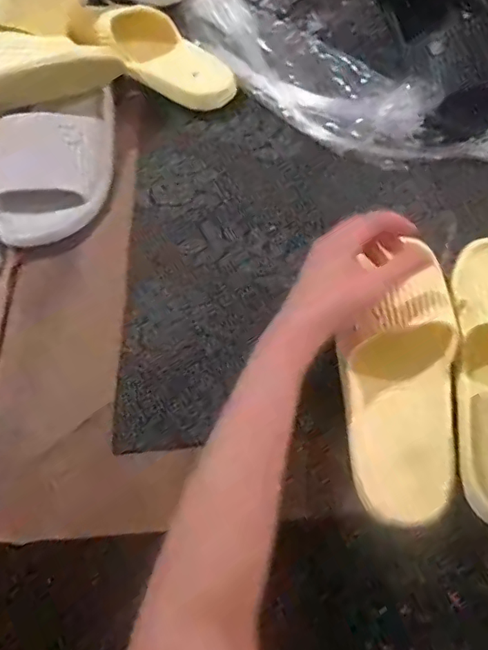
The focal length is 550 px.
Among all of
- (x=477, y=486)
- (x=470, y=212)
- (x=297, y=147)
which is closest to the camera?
(x=477, y=486)

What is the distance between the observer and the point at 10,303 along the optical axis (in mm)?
576

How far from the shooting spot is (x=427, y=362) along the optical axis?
45.2 cm

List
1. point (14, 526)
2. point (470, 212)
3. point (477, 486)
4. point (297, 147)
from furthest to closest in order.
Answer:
point (297, 147)
point (470, 212)
point (14, 526)
point (477, 486)

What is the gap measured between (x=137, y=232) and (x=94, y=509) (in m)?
0.271

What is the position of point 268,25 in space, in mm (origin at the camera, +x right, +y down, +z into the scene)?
(32, -401, 688)

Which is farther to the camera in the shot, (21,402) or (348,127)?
(348,127)

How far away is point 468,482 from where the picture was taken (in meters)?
0.429

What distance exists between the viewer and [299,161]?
606 millimetres

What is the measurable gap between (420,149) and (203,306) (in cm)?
29.8

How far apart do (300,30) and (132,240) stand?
0.365 metres

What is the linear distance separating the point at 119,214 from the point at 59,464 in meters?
0.264

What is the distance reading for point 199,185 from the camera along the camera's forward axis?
24.13 inches

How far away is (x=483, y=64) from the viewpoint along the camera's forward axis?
0.570 m

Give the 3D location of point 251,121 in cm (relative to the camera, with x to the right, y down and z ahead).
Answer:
(0.9, -24.7, 63.5)

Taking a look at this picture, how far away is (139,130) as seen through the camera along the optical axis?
2.129 feet

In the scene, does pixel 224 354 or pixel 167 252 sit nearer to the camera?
pixel 224 354

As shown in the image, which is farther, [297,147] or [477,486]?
[297,147]

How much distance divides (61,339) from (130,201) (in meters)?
0.168

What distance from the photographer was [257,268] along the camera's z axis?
56.5cm

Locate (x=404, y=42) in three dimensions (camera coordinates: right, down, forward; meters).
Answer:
(0.205, -0.363, 0.645)

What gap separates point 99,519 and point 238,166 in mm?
378

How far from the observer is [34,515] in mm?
507
